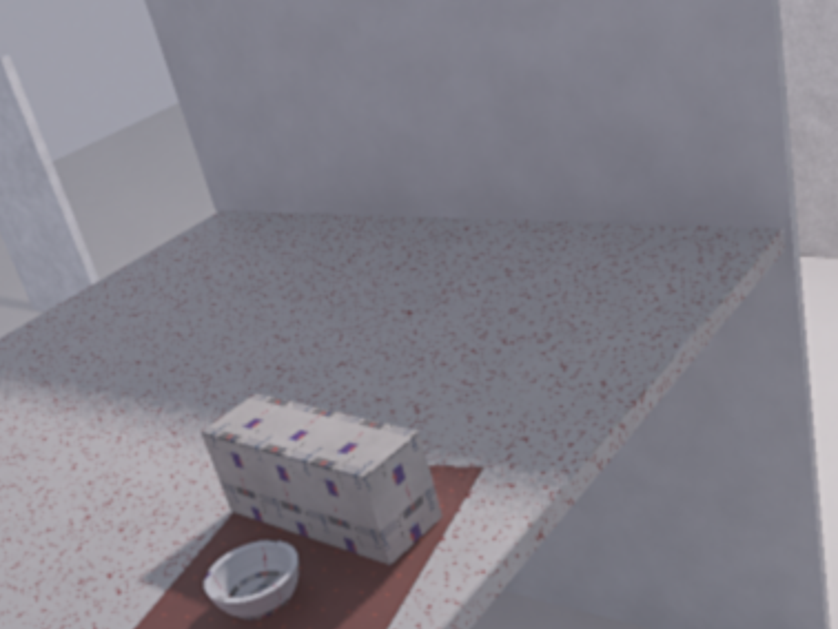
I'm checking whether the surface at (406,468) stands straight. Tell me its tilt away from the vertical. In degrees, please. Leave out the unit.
0
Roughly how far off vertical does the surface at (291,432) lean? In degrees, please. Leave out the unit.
90
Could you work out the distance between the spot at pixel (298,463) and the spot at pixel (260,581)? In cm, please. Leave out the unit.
10.4
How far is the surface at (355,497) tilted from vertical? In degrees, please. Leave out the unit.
0
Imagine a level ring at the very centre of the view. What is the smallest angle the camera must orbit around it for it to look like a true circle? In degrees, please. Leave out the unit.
66
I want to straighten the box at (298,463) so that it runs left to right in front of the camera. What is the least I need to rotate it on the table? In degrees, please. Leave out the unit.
40
